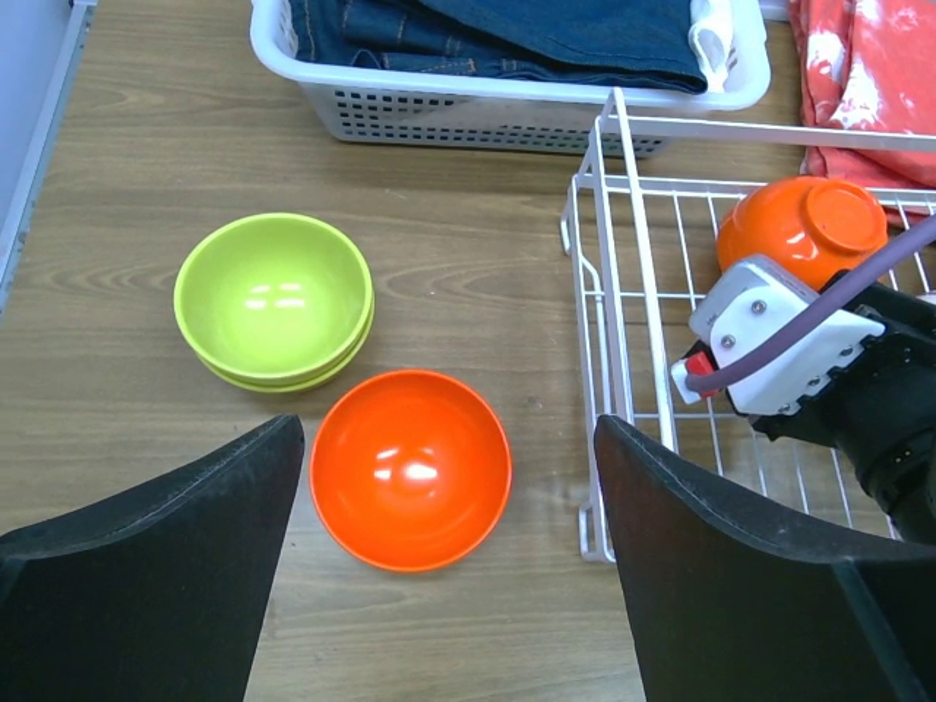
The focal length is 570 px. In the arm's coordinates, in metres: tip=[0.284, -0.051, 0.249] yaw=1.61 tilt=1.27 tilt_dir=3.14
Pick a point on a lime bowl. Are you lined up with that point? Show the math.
Lime bowl: pixel (274, 288)
Spot straight below the gripper: (422, 522)
Error right in the picture ≈ -0.098 m
Error up in the picture ≈ 0.143 m
Picture right, in the arm's axes = (cos(yaw), sin(yaw)) = (cos(1.61), sin(1.61)) = (-0.039, 0.999)
Picture up, in the arm's axes = (-sin(yaw), cos(yaw)) = (-0.999, -0.039)
Move = error right × picture right + error up × picture up = -0.098 × (-0.039, 0.999) + 0.143 × (-0.999, -0.039) = (-0.139, -0.103) m
Target = tip + move = (0.284, -0.051) + (-0.139, -0.103) = (0.145, -0.154) m
Length of the move = √((-0.139)² + (-0.103)²) = 0.173 m
Lined up (within 0.02 m)? 0.173 ≥ 0.02, so no
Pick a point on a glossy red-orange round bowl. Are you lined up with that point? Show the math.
Glossy red-orange round bowl: pixel (411, 468)
Spot straight below the gripper: (422, 522)
Error right in the picture ≈ -0.007 m
Error up in the picture ≈ 0.032 m
Picture right, in the arm's axes = (cos(yaw), sin(yaw)) = (cos(1.61), sin(1.61)) = (-0.039, 0.999)
Picture up, in the arm's axes = (-sin(yaw), cos(yaw)) = (-0.999, -0.039)
Move = error right × picture right + error up × picture up = -0.007 × (-0.039, 0.999) + 0.032 × (-0.999, -0.039) = (-0.032, -0.008) m
Target = tip + move = (0.284, -0.051) + (-0.032, -0.008) = (0.252, -0.059) m
Length of the move = √((-0.032)² + (-0.008)²) = 0.033 m
Lined up (within 0.02 m)? 0.033 ≥ 0.02, so no
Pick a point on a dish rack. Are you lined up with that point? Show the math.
Dish rack: pixel (654, 329)
Spot straight below the gripper: (422, 522)
Error right in the picture ≈ 0.103 m
Error up in the picture ≈ 0.074 m
Picture right, in the arm's axes = (cos(yaw), sin(yaw)) = (cos(1.61), sin(1.61)) = (-0.039, 0.999)
Picture up, in the arm's axes = (-sin(yaw), cos(yaw)) = (-0.999, -0.039)
Move = error right × picture right + error up × picture up = 0.103 × (-0.039, 0.999) + 0.074 × (-0.999, -0.039) = (-0.078, 0.100) m
Target = tip + move = (0.284, -0.051) + (-0.078, 0.100) = (0.206, 0.049) m
Length of the move = √((-0.078)² + 0.100²) = 0.127 m
Lined up (within 0.02 m)? 0.127 ≥ 0.02, so no
